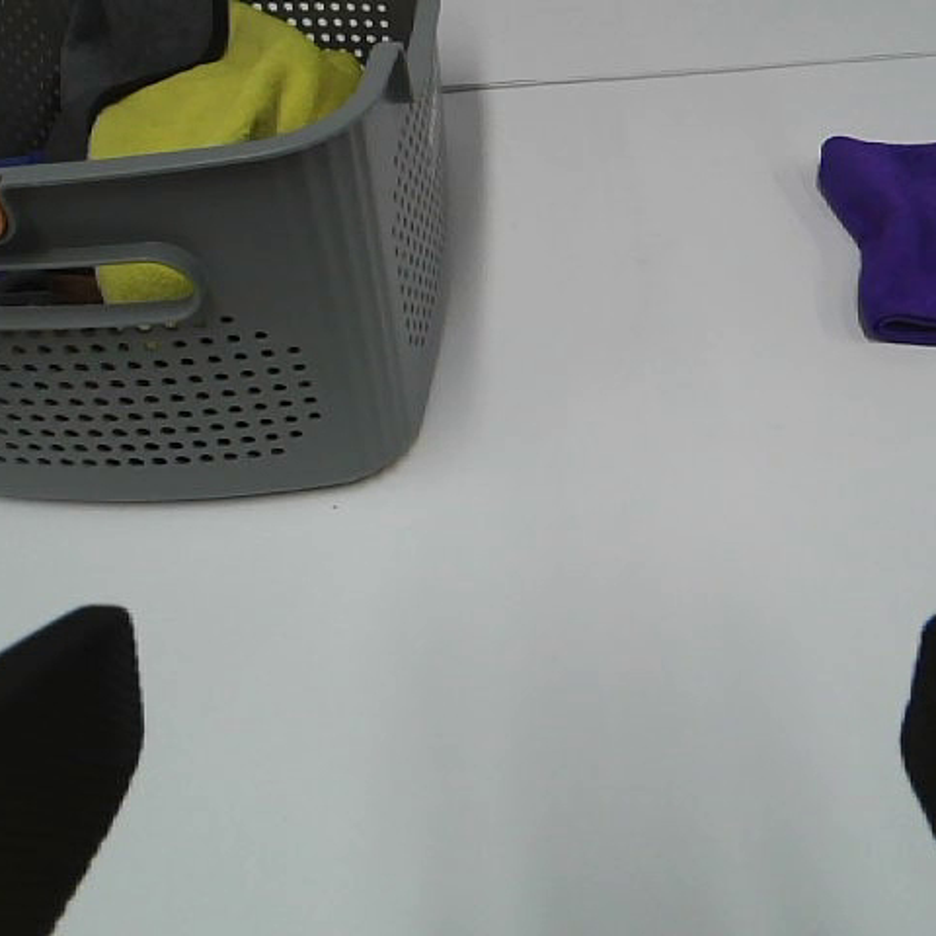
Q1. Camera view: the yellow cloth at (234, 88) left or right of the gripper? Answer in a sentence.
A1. To bring the tool in line with the yellow cloth at (234, 88), nudge it left.

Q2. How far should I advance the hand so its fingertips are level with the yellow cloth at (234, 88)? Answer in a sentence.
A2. The forward distance from the fingertips along the gripper's axis to the yellow cloth at (234, 88) is 348 millimetres.

